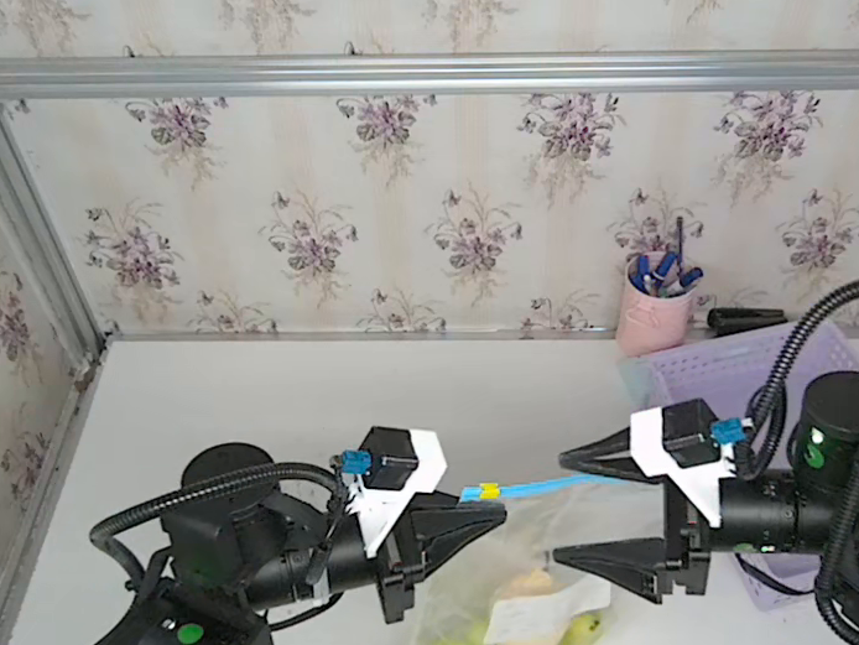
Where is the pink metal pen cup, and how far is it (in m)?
(645, 322), 1.150 m
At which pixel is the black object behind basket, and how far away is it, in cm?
(723, 321), 124.4 cm
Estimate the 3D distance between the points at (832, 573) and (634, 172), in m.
0.690
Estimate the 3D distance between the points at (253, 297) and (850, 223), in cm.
78.7
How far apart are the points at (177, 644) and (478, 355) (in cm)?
73.7
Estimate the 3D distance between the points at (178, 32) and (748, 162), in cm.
65.9
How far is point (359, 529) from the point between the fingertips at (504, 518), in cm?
10.9
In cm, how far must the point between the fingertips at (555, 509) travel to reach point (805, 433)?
17.4
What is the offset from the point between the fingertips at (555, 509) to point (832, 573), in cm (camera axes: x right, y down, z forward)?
16.0, 3.0, -8.4
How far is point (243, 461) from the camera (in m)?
0.557
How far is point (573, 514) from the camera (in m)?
0.694
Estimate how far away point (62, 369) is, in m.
1.214
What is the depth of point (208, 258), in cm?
117.0
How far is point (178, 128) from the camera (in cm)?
103.1
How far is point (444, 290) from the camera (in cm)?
121.5
